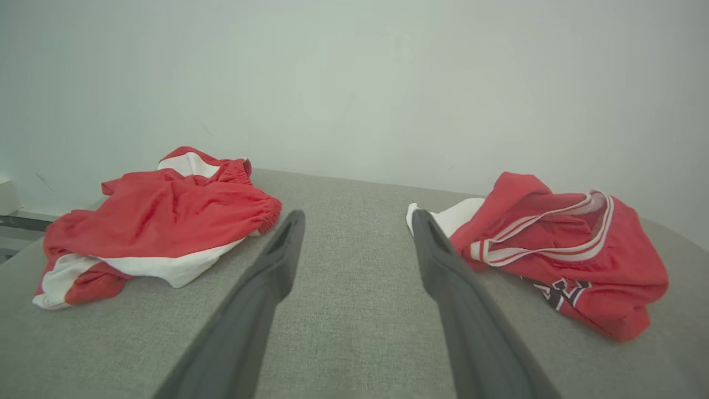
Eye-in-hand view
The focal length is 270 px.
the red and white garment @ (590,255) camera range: 25.8 cm
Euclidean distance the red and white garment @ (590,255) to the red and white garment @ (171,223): 42.6 cm
